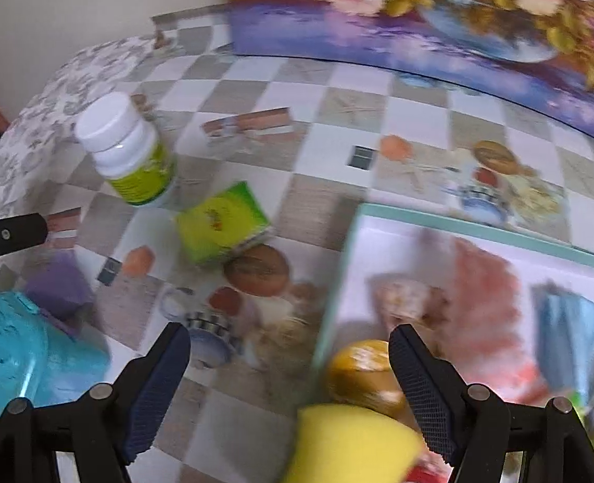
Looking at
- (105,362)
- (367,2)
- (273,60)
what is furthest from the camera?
(273,60)

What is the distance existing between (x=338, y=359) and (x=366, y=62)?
0.32 metres

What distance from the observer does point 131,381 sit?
0.07m

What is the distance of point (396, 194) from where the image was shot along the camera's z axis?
0.823 feet

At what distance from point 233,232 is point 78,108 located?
391 mm

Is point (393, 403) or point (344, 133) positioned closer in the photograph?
point (393, 403)

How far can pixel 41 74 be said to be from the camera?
24.74 inches

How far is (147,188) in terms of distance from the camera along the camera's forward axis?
24.4cm

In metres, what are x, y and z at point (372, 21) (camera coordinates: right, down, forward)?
(0.086, -0.244, 0.288)

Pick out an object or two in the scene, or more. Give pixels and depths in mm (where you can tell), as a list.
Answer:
- teal-rimmed tray [335, 289]
- green box [224, 227]: 227 mm
- yellow sponge [332, 471]: 120 mm

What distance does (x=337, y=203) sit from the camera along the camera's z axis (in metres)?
0.25

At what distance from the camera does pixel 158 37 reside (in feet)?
1.38

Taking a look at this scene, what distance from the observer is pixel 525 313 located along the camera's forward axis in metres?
0.19

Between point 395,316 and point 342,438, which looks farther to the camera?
point 395,316

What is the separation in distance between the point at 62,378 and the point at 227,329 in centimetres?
12.4

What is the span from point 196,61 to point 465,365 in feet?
1.51

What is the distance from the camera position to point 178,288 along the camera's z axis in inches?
9.24

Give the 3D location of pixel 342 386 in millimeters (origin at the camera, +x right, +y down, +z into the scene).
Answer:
(27, 86, 174)
